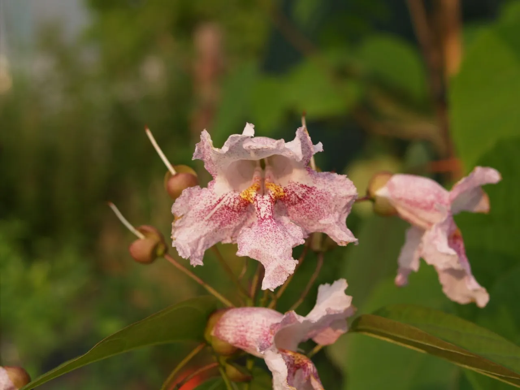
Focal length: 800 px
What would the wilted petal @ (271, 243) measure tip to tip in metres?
0.019 m
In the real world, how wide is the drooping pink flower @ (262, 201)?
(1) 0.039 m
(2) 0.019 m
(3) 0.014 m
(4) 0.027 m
(1) 0.039 m
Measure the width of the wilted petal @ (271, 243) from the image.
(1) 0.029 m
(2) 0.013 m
(2) 0.013 m
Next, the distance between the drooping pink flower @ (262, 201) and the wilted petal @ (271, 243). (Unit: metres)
0.012 m
